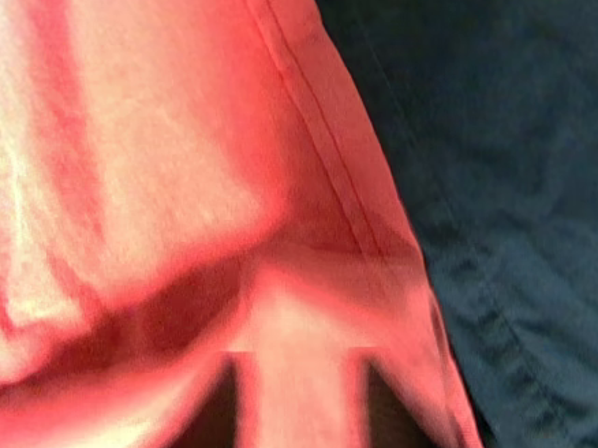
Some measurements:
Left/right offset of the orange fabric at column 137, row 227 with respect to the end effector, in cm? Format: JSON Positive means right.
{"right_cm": -6.0}
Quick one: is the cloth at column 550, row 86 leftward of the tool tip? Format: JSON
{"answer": false}
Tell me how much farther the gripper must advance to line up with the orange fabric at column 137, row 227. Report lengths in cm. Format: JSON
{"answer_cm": 7.6}
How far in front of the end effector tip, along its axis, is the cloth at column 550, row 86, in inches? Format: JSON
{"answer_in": 2.5}
